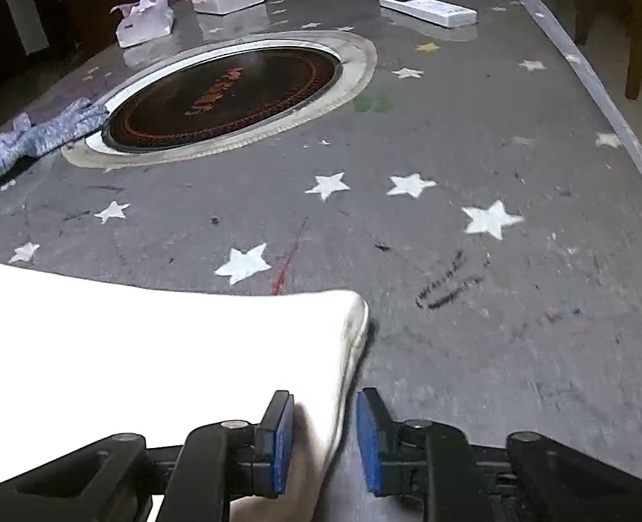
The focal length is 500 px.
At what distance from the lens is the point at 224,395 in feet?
0.57

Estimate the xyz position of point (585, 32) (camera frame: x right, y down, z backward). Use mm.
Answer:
(1473, -1296, -2275)

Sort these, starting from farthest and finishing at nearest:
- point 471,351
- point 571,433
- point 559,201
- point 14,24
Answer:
point 14,24 > point 559,201 > point 471,351 > point 571,433

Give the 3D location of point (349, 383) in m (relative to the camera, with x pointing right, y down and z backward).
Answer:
(0.010, 0.043, -0.170)

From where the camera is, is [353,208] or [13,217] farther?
[13,217]

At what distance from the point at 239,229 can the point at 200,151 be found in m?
0.12

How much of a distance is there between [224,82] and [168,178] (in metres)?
0.19

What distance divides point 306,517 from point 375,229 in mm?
150

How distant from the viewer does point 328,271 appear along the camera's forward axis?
0.756 ft

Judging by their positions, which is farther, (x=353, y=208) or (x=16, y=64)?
(x=16, y=64)

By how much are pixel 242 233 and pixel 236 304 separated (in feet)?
0.21

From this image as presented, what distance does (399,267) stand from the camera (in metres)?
0.23

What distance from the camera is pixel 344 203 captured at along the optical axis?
268mm

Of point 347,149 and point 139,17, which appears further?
point 139,17

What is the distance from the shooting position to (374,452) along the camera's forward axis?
100 millimetres

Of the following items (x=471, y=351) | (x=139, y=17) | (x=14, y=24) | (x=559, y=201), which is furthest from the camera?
(x=14, y=24)

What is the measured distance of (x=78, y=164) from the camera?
38.4 cm

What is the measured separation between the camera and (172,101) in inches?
18.16

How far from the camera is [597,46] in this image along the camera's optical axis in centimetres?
224.3

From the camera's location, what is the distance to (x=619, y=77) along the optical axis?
191.6 centimetres

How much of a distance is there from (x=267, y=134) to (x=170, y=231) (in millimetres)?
116

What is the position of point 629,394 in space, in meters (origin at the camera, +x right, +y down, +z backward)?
(0.115, 0.049, -0.154)

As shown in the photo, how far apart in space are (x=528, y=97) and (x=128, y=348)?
1.059 feet
